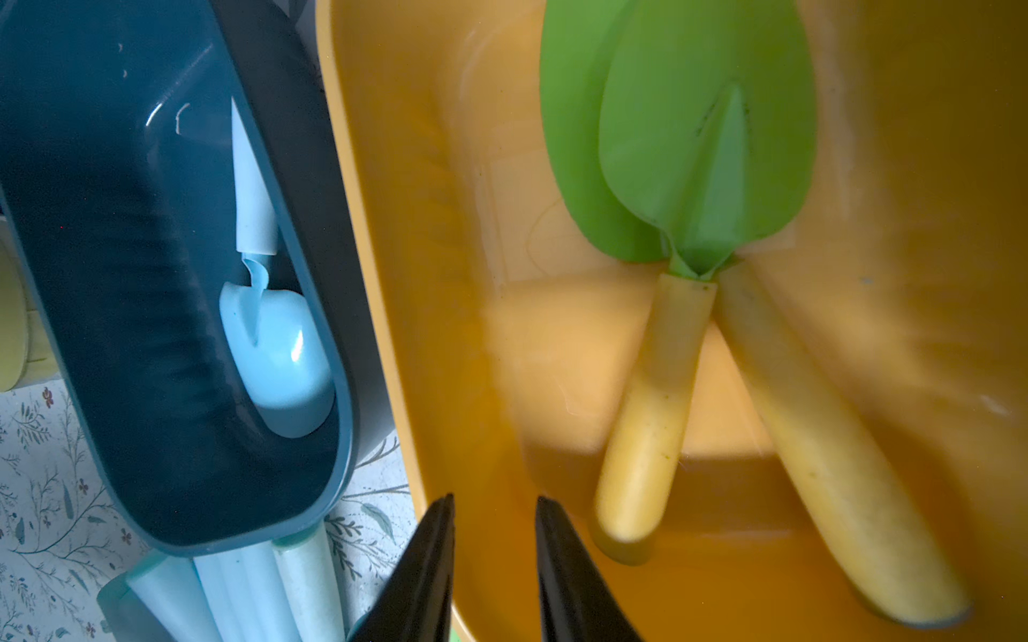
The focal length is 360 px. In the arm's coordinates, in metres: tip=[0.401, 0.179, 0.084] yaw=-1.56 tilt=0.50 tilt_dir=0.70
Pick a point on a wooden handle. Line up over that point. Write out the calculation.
Wooden handle: pixel (872, 527)
Where the gripper would land: (552, 424)
Error right in the picture ≈ 0.095 m
Error up in the picture ≈ -0.002 m
Picture right, in the arm's axes = (cos(yaw), sin(yaw)) = (cos(-1.56), sin(-1.56)) = (0.011, -1.000)
Picture up, in the arm's axes = (-sin(yaw), cos(yaw)) = (1.000, 0.011)
Move = error right × picture right + error up × picture up = 0.095 × (0.011, -1.000) + (-0.002) × (1.000, 0.011) = (-0.001, -0.095) m
Goal = tip + move = (0.401, 0.179) + (-0.001, -0.095) = (0.400, 0.084) m
Distance to move = √((-0.001)² + (-0.095)²) = 0.095 m
Lined up before moving (within 0.02 m)? 0.095 ≥ 0.02, so no
